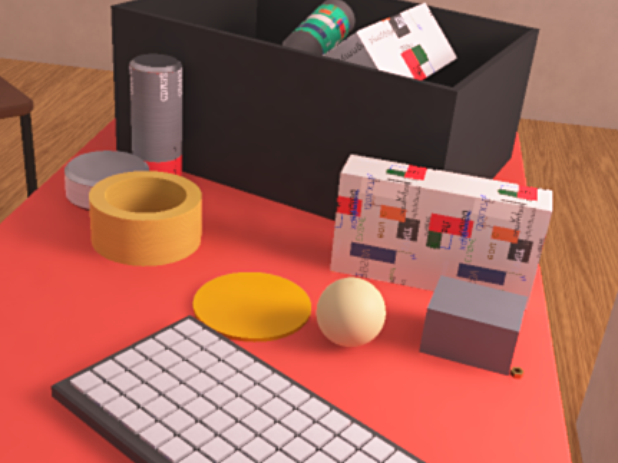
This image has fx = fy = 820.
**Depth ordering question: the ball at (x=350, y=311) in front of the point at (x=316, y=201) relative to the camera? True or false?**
True

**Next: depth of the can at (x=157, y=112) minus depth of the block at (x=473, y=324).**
~21.5 centimetres

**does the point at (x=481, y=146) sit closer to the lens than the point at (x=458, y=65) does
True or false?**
True

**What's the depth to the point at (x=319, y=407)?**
~58.0 centimetres

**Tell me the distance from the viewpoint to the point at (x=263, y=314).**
~69.8 centimetres

